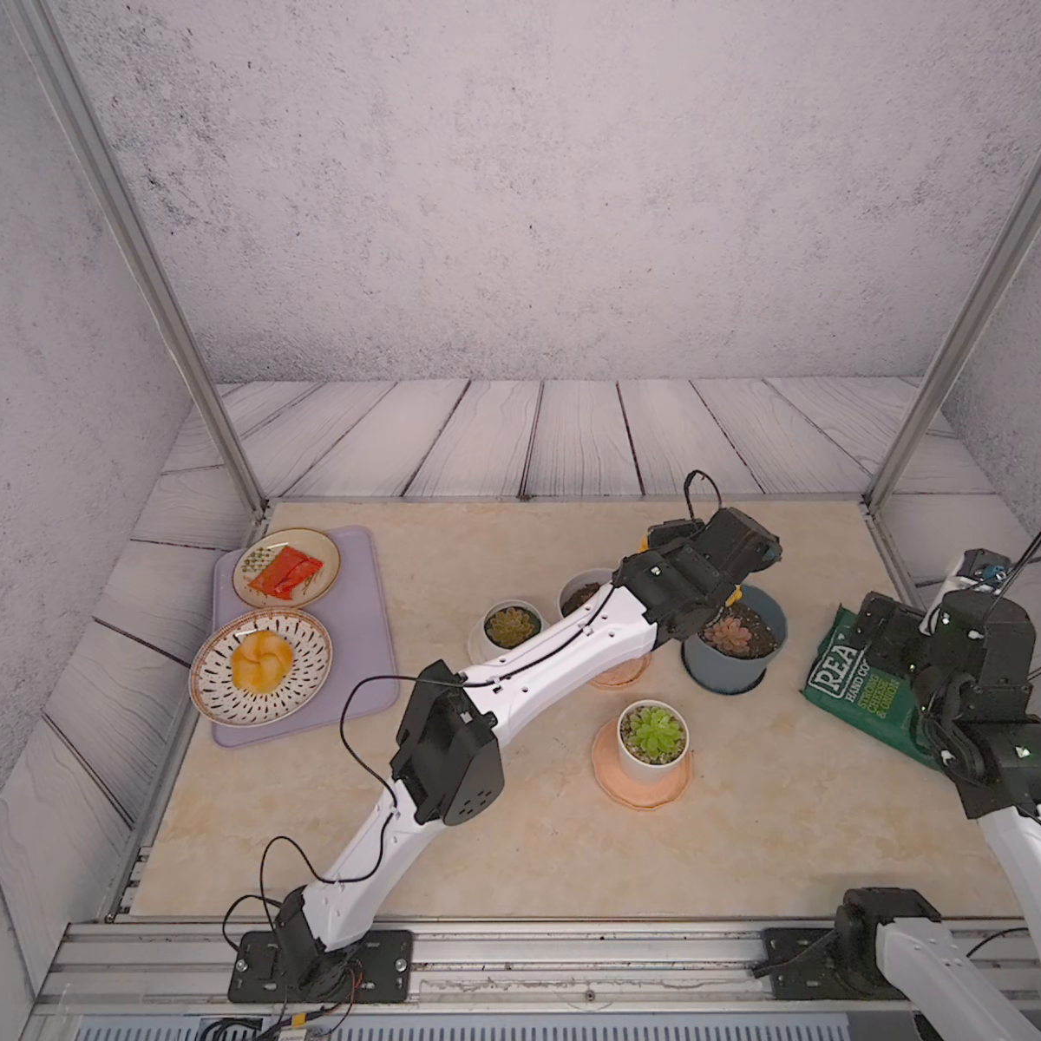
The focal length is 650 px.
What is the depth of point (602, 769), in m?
0.894
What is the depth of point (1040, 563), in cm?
88.0
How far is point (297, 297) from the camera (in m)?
0.970
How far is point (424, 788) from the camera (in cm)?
57.6
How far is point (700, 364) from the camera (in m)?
1.052
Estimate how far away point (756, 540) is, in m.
0.635
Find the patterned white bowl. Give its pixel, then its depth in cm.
(261, 667), 96.4 cm
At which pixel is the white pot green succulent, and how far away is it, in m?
(652, 735), 0.815 m
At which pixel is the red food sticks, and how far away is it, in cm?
(286, 569), 109.8 cm
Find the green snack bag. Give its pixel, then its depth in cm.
(840, 676), 96.1 cm
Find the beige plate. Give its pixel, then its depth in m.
(258, 553), 1.127 m
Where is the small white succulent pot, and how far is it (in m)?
(512, 622), 0.954 m
